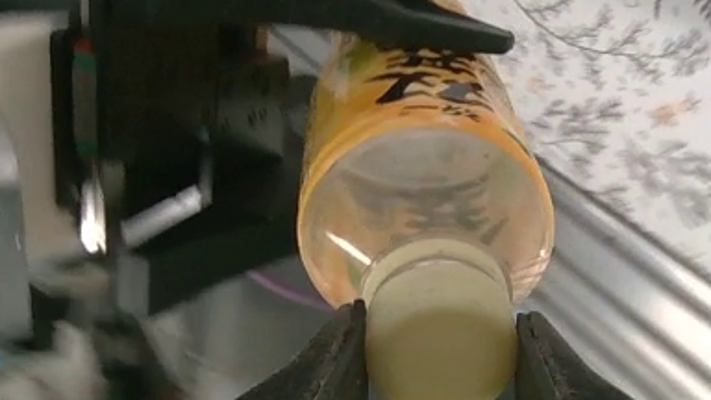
Query: What distance is the white cap from the robot's fingertips? A rough figure will do. Don't use digits.
Result: sixteen millimetres
